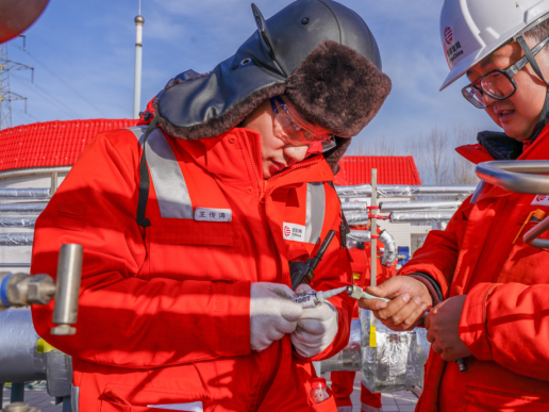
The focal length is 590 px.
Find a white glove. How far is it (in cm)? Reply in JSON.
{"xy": [315, 327], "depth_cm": 97.4}
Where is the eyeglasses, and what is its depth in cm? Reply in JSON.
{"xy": [498, 81], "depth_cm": 109.4}
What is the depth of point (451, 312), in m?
0.907
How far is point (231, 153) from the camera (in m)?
0.997
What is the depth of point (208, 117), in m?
0.967
